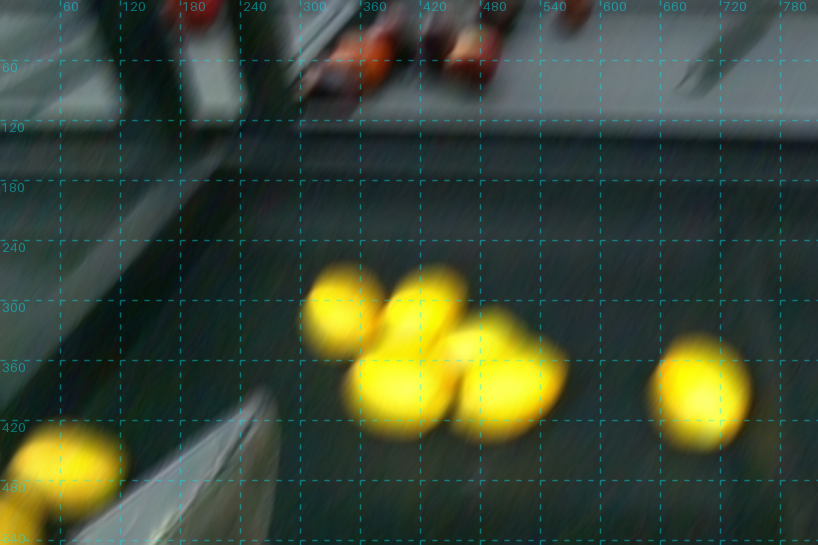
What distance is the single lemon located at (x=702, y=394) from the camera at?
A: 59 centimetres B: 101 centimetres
A

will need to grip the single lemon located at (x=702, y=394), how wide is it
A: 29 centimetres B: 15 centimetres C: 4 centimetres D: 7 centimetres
D

